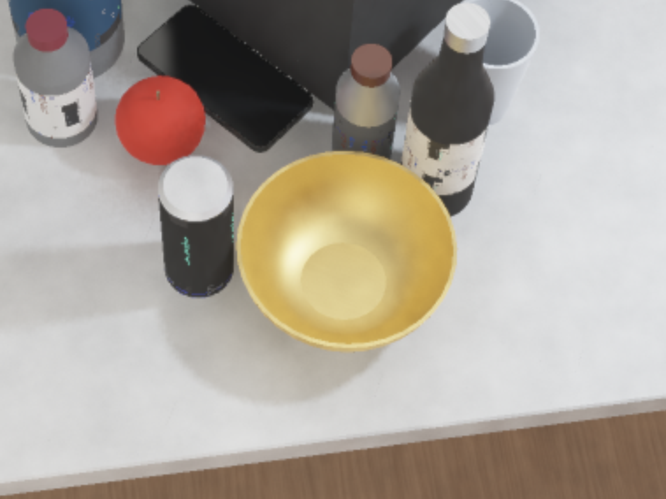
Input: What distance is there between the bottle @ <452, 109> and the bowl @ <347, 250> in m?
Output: 0.17
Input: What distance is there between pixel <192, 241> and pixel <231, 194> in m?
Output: 0.05
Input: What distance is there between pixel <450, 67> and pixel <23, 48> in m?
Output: 0.33
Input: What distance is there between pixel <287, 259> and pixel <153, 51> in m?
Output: 0.22
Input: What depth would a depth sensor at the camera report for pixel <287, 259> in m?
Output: 1.37
